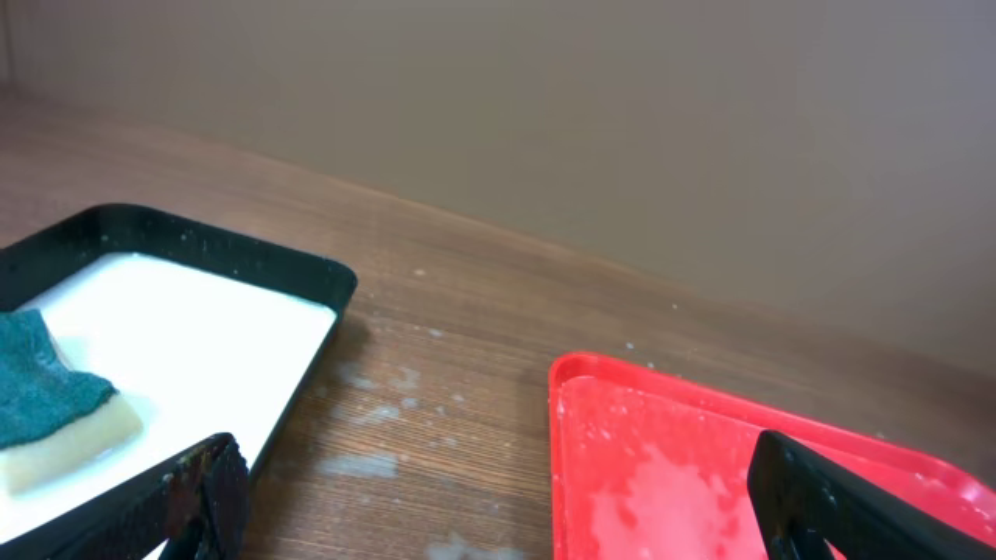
teleop check: sideways distance from claw to the sponge (centimetres)? Left 19.2 cm
How far left/right must the TCP travel to sit in line with the white plate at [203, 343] (centimetres)? Left 18.5 cm
In the approach direction, what's the distance between the fingertips and the red tray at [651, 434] (centimetres)? 21.7 cm
Camera distance of the sponge (centimetres)? 22.2 cm
Moving forward 8 cm along where it's aimed, does the hand stay short of the white plate? (Y/N) Y
